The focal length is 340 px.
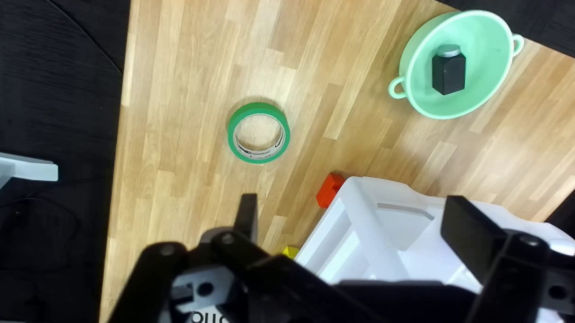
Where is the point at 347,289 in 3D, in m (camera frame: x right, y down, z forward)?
(0.016, 0.034, 0.091)

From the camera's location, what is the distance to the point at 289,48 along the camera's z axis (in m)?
0.50

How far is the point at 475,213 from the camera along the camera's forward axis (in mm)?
135

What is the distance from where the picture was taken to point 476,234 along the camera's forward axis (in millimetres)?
132

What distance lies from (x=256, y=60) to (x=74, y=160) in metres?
1.21

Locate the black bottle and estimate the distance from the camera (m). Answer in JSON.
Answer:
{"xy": [449, 74], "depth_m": 0.513}

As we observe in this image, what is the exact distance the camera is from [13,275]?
5.572ft

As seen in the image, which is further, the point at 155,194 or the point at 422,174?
the point at 422,174

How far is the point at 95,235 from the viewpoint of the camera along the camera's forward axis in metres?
1.63

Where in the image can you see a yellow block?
(291, 251)

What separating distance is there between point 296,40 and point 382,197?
0.27m

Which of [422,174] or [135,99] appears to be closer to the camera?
[135,99]

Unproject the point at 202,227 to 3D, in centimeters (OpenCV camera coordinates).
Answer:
(-16.7, 13.1, 67.0)

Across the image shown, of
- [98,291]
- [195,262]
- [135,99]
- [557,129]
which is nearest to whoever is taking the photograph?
[195,262]

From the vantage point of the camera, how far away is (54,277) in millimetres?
1748

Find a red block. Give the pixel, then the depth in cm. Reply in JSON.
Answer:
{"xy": [329, 190], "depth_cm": 62.4}

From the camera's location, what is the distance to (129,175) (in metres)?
0.58

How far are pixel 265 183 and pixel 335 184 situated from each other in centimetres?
12.9

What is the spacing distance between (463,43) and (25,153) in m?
1.54

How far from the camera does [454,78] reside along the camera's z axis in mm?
518
